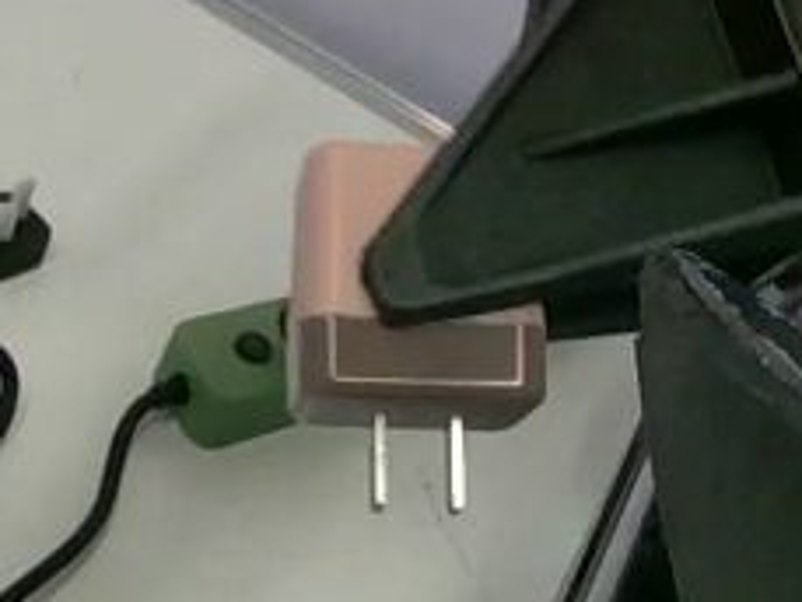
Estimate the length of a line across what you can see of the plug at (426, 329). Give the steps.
Actual span ≈ 4.3 cm
Edge pixels: (288, 329), (544, 329)
Span in the image = 544 − 288 = 256 px
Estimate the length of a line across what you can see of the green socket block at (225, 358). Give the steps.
Actual span ≈ 5.3 cm
Edge pixels: (215, 313), (244, 439)
Span in the image = √((244 − 215)² + (439 − 313)²) = 129 px
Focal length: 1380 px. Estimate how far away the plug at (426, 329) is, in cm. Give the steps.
Depth = focal length × actual span ÷ span in the image = 1380 × 4.3 ÷ 256 = 23.2 cm
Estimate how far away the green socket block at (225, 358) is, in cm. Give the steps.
Depth = focal length × actual span ÷ span in the image = 1380 × 5.3 ÷ 129 = 56.7 cm
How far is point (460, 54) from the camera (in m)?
0.859
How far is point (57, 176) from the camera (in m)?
0.653
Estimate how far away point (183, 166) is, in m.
0.696
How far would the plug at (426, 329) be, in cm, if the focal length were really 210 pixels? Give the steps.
Depth = focal length × actual span ÷ span in the image = 210 × 4.3 ÷ 256 = 3.5 cm
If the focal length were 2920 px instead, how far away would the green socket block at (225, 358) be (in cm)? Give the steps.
Depth = focal length × actual span ÷ span in the image = 2920 × 5.3 ÷ 129 = 120.0 cm
